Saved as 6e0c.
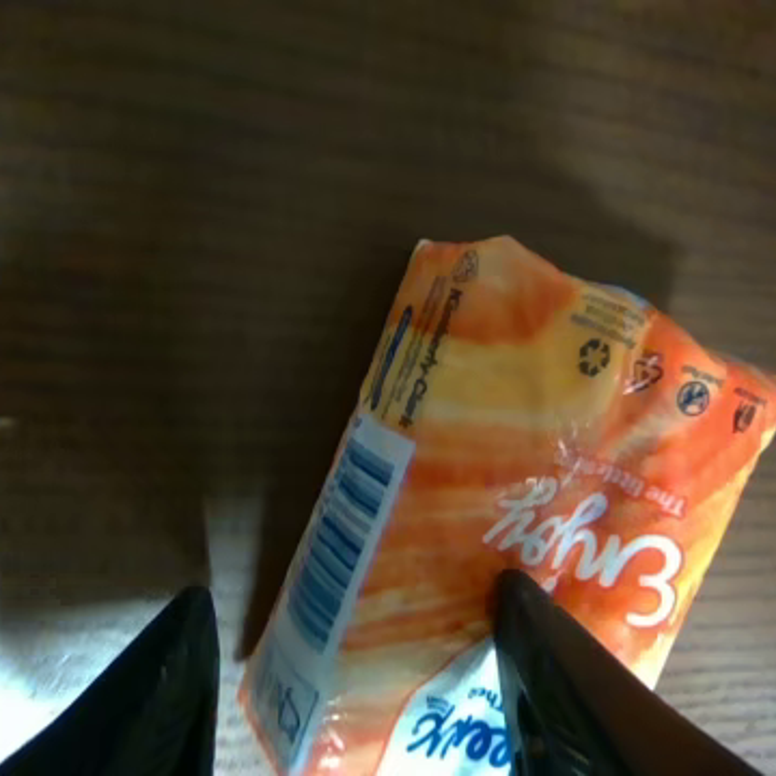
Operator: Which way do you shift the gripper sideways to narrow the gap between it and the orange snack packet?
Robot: right
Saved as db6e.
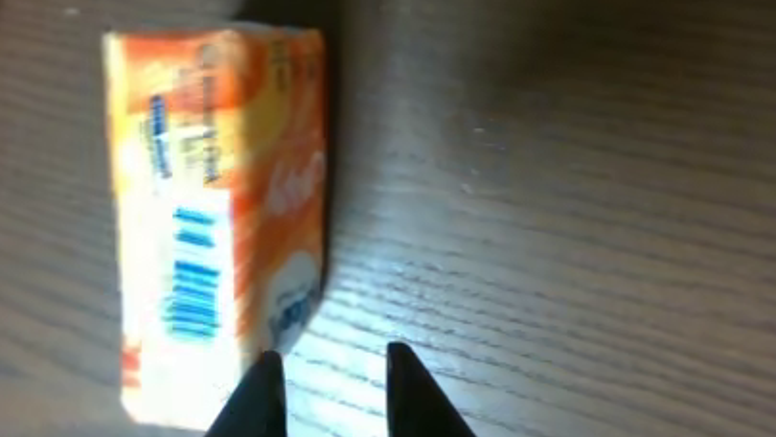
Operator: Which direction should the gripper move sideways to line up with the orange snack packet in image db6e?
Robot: left
